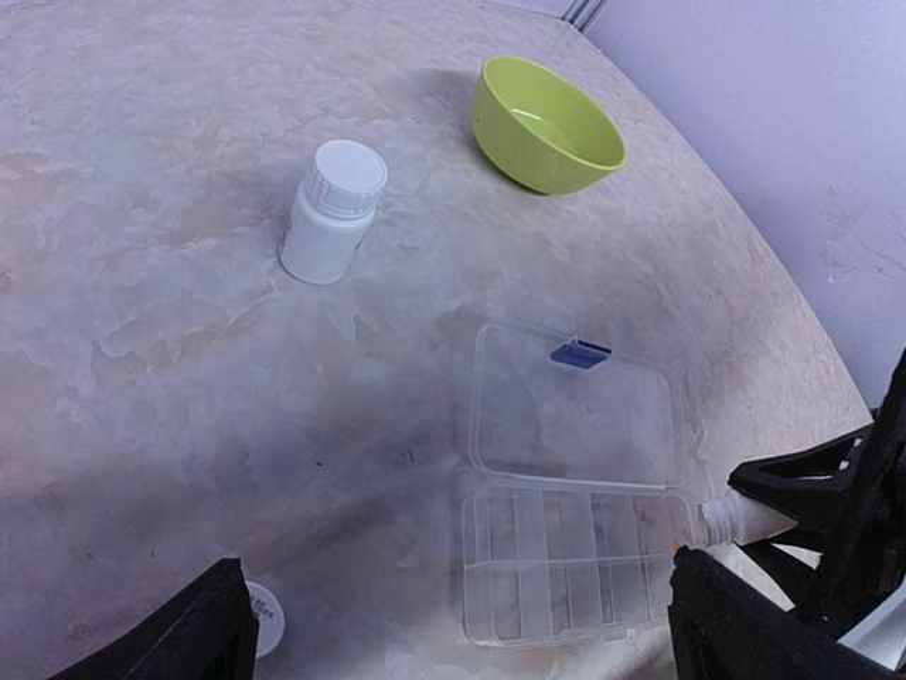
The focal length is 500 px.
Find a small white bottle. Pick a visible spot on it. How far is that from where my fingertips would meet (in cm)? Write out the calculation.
Where the fingertips would meet: at (460, 588), depth ≈ 9.4 cm
Small white bottle: at (337, 194), depth ≈ 16.9 cm
Forward = object depth − fingertip depth = 16.9 − 9.4 = 7.5 cm
Right of the fingertips ≈ -4.3 cm
Down from the fingertips ≈ -10.3 cm
Total distance = √(forward² + right² + down²) = √(7.5² + (-4.3)² + (-10.3)²) = 13.4 cm
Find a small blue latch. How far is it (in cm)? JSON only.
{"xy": [583, 354], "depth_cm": 24.3}
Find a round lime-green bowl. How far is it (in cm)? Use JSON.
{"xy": [564, 156], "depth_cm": 26.6}
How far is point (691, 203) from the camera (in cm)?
45.3
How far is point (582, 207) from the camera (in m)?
0.342
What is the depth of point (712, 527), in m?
0.199
